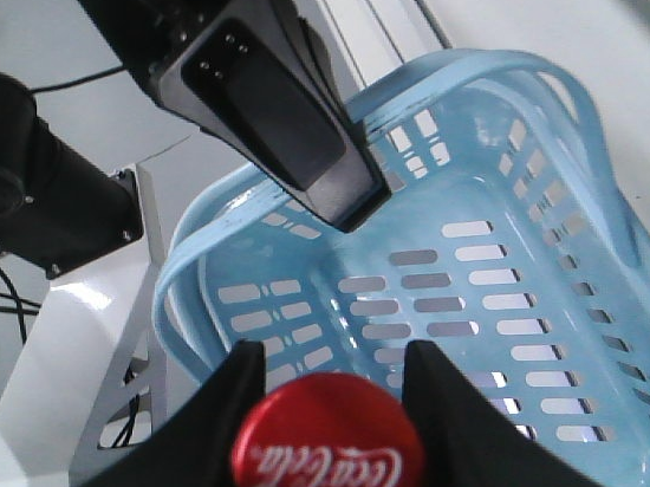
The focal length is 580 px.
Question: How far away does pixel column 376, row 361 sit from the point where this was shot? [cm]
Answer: That's 39.1cm.

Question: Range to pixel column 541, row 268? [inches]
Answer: That's 13.8in.

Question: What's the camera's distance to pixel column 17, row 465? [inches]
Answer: Roughly 19.0in from the viewpoint.

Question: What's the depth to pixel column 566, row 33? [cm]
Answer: Maybe 37.0cm.

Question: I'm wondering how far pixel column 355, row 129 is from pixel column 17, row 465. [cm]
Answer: Estimated: 44.8cm.

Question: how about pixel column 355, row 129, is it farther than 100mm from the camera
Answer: Yes

